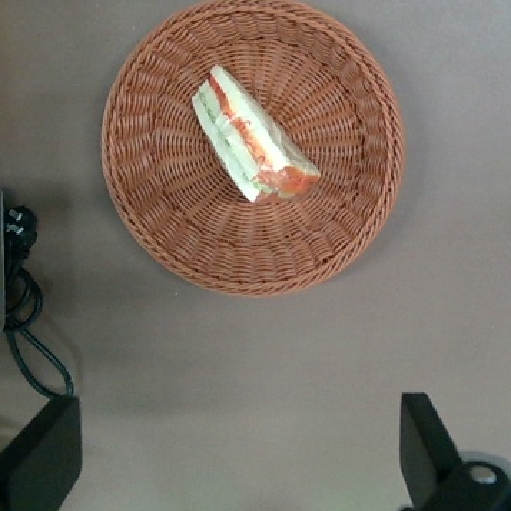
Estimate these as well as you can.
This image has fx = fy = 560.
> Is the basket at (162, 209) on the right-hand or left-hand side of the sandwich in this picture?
left
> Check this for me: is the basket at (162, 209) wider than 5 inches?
Yes.
